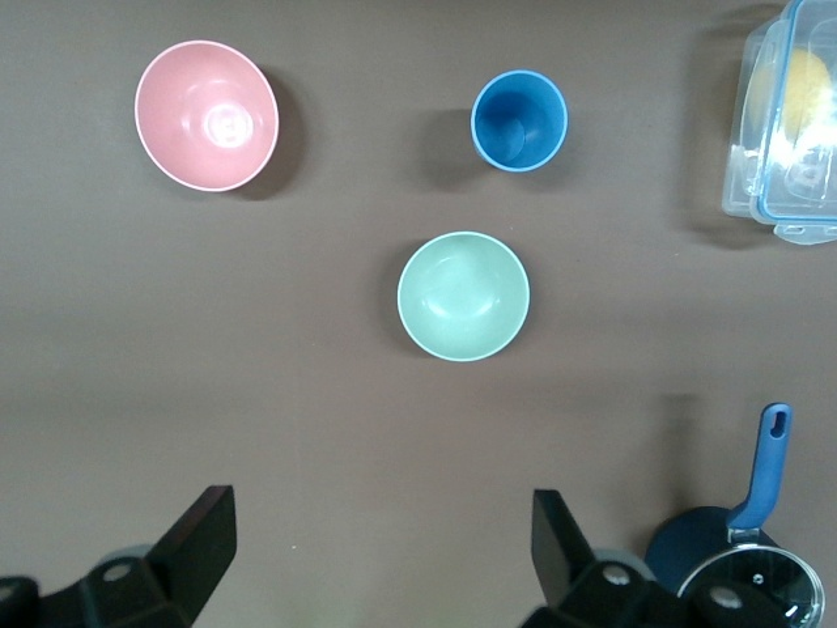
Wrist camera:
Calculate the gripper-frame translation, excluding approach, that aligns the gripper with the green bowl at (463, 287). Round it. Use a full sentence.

The planar move that aligns the end effector with the green bowl is 6 cm right and 4 cm up.

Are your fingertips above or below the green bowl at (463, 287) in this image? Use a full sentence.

In the image, the fingertips are below the green bowl at (463, 287).

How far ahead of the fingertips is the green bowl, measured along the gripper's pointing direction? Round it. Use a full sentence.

Only counting the approach direction, the green bowl is forward of the fingertip plane by 41 cm.

